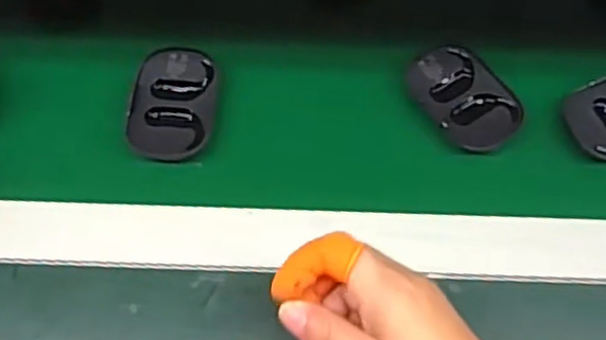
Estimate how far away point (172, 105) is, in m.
0.50
